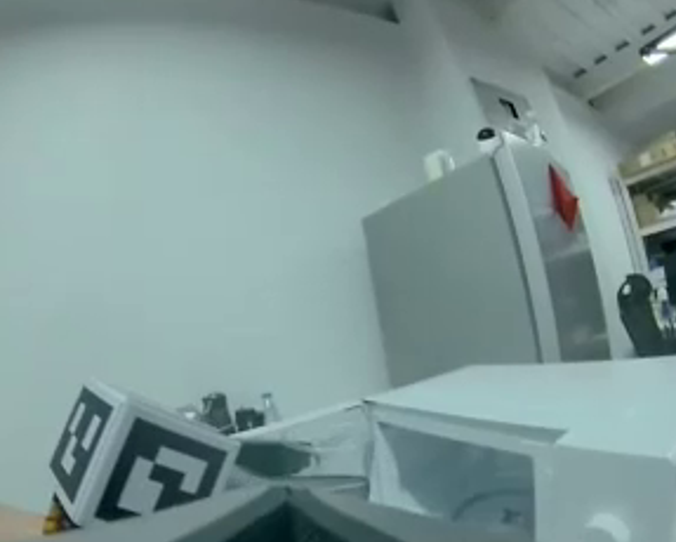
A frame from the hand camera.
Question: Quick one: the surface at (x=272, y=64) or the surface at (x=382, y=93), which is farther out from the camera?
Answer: surface at (x=382, y=93)

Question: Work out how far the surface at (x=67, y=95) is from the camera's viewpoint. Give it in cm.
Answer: 93.7

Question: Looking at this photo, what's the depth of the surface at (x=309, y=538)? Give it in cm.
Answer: 8.2

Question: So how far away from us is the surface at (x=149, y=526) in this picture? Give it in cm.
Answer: 6.9

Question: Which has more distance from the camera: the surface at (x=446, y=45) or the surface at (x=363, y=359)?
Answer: surface at (x=446, y=45)

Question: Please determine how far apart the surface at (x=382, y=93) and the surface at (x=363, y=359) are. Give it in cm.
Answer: 117.1

